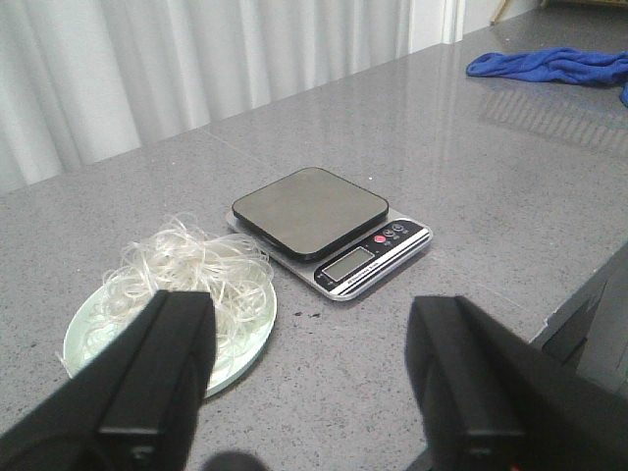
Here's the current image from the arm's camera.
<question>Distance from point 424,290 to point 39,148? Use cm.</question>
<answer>Approximately 58.3 cm.</answer>
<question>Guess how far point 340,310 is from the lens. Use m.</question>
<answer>0.450 m from the camera.</answer>
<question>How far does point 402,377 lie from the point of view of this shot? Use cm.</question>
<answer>Close to 38.4 cm.</answer>
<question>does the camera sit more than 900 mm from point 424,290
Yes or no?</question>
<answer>No.</answer>
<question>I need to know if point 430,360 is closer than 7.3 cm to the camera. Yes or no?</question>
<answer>No.</answer>
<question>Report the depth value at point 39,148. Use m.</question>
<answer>Close to 0.704 m.</answer>
